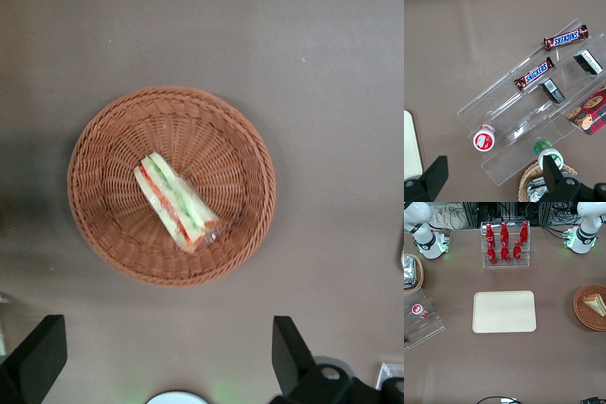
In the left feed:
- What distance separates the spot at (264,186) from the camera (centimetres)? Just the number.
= 48.7
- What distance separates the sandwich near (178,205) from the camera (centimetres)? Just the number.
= 45.4
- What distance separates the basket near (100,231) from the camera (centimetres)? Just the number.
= 53.5
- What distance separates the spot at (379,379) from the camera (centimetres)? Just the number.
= 65.5
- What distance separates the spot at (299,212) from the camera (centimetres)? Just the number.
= 55.7
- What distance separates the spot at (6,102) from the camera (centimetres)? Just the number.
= 51.5
